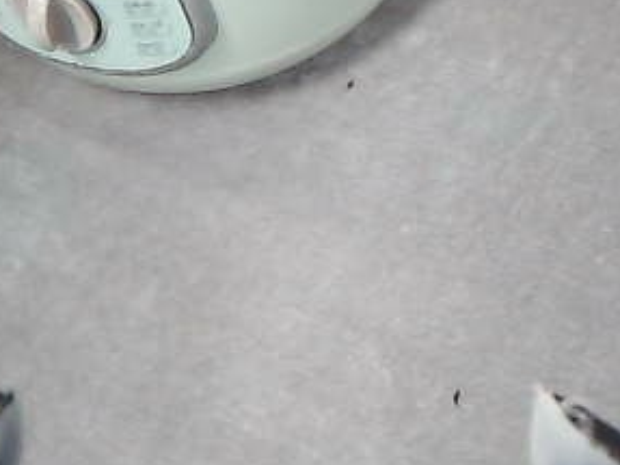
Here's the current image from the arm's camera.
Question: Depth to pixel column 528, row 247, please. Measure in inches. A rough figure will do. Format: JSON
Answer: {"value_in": 17}

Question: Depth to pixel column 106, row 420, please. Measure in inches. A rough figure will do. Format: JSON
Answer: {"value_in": 16}

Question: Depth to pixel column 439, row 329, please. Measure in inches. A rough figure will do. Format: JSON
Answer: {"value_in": 16}

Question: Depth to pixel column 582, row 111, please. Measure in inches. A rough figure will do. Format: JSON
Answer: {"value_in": 18}

